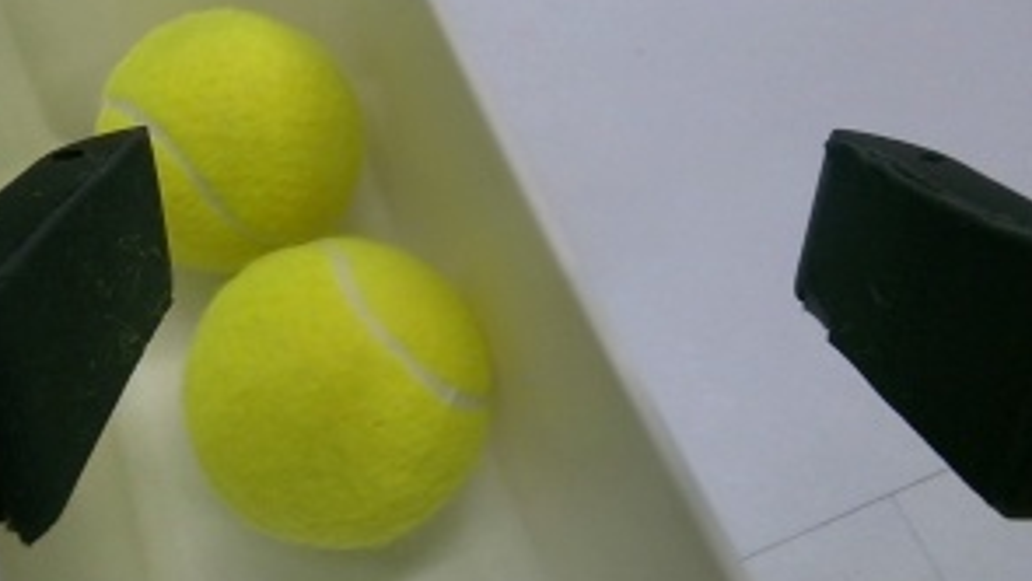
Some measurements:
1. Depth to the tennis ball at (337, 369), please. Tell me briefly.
Depth: 15.1 cm.
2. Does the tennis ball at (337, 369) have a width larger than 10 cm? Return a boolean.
false
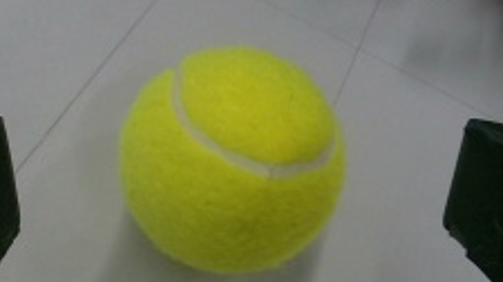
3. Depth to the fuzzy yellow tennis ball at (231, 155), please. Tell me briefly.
Depth: 11.7 cm.
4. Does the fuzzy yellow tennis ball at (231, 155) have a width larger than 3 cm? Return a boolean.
true
